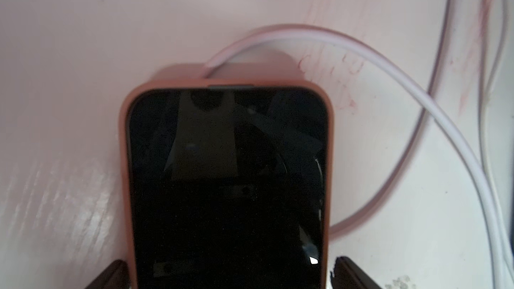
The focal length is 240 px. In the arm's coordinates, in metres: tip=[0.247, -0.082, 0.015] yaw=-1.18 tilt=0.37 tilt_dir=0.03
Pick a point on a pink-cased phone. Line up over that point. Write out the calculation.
Pink-cased phone: at (226, 217)
Spot straight below the gripper: (231, 269)
Error right in the picture: about -0.002 m
Error up in the picture: about 0.021 m
Picture right, in the arm's axes = (cos(yaw), sin(yaw)) = (cos(-1.18), sin(-1.18)) = (0.381, -0.925)
Picture up, in the arm's axes = (-sin(yaw), cos(yaw)) = (0.925, 0.381)
Move = error right * picture right + error up * picture up = -0.002 * (0.381, -0.925) + 0.021 * (0.925, 0.381) = (0.019, 0.010) m
New position = tip + move = (0.247, -0.082) + (0.019, 0.010) = (0.266, -0.072) m
Distance to move = sqrt(0.019^2 + 0.010^2) = 0.021 m
Lined up already (within 0.02 m)? 0.021 >= 0.02, so no
